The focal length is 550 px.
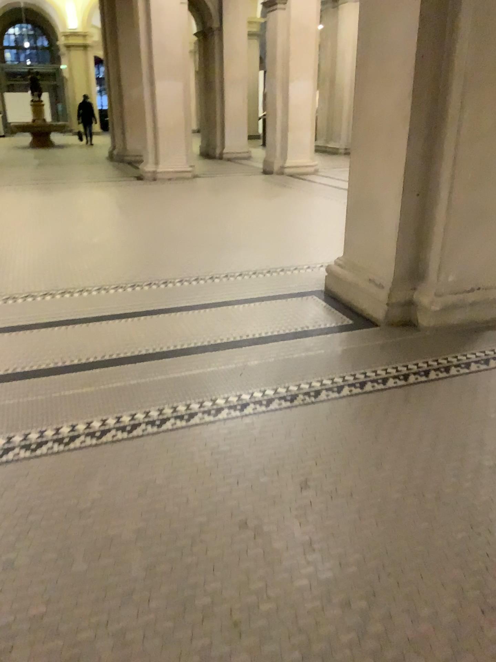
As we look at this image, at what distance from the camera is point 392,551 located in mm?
1680

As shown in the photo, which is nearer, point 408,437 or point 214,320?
point 408,437

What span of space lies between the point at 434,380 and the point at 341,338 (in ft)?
2.19

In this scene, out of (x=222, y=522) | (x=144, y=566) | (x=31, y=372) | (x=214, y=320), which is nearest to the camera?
(x=144, y=566)

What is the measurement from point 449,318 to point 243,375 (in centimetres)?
138

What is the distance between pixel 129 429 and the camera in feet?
7.68

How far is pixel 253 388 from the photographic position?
8.79 feet

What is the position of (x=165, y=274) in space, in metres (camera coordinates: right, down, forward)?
(-0.67, -0.41, 4.51)

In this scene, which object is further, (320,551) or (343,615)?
(320,551)

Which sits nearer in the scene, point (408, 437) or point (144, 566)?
point (144, 566)

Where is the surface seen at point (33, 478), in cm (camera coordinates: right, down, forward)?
(-78, 57, 202)

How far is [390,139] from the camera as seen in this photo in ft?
10.7

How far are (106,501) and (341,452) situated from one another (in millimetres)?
905

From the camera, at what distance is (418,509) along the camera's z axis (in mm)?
1854

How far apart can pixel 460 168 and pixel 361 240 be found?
80cm

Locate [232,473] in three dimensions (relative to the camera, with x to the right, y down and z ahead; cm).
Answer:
(-5, 55, 204)

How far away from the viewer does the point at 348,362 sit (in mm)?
2969

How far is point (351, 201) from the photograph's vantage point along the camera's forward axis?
12.0 feet

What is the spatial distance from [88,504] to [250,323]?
1.83 m

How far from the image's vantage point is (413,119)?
3094 millimetres

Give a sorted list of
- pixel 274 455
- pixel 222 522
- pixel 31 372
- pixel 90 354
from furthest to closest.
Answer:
pixel 90 354 > pixel 31 372 > pixel 274 455 > pixel 222 522

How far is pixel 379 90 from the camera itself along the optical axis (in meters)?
3.26

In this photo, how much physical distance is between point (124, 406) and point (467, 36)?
2.57 m
